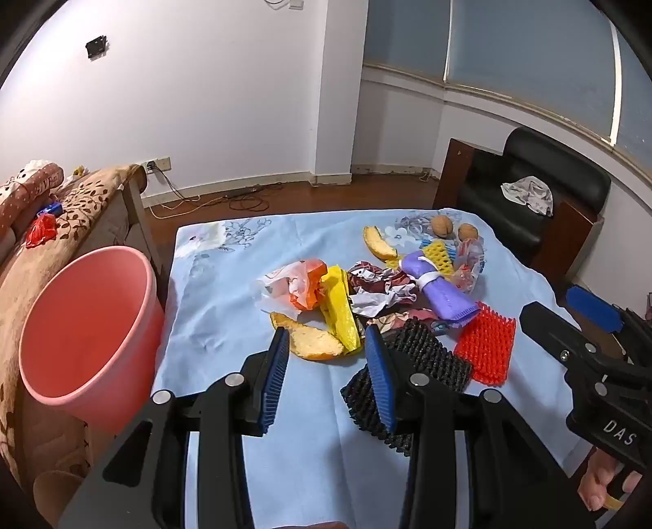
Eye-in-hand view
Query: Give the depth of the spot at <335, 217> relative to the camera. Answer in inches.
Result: 14.8 in
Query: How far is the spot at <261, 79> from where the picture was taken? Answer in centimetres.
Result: 121.8 cm
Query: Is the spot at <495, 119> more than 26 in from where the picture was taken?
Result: yes
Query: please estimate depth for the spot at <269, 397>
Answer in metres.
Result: 0.075 m
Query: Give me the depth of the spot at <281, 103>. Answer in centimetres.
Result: 137.6 cm
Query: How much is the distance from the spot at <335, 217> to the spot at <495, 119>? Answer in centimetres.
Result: 200.2 cm
